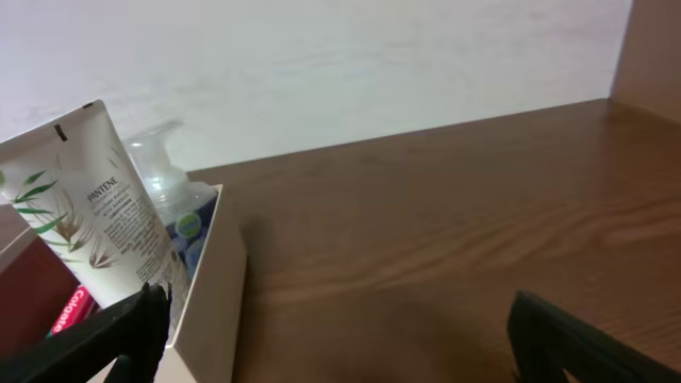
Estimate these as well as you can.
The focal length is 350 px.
The white tube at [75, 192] is to the right of the end effector, true? Return JSON.
Answer: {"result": false}
Which side would I find the bottle at [183, 198] on relative to my fingers, left or right? Return JSON.
Answer: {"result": "left"}
how much further does the gripper need to advance to be level with the bottle at [183, 198]
Report lengths in millimetres. Return JSON.
Answer: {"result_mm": 197}
How far forward until the jaws are level with the white tube? Report lengths in millimetres. Return JSON.
Answer: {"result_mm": 83}
